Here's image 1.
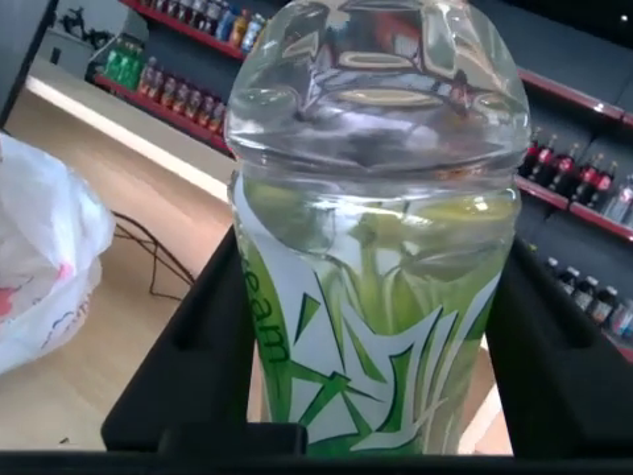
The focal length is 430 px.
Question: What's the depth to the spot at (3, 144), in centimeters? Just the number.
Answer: 40.9

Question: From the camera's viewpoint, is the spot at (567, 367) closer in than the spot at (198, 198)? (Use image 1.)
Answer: yes

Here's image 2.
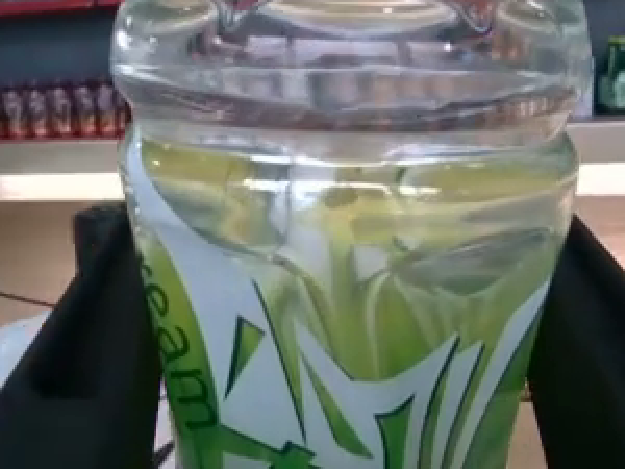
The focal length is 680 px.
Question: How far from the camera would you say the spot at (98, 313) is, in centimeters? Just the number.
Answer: 8.9

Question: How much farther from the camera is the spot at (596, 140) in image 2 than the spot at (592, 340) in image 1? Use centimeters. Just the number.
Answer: 33.6

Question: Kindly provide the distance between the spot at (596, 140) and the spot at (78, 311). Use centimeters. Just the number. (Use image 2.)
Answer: 38.7

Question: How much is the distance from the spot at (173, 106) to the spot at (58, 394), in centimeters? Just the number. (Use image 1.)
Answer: 159.6

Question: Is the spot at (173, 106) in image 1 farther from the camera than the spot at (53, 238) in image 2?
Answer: yes

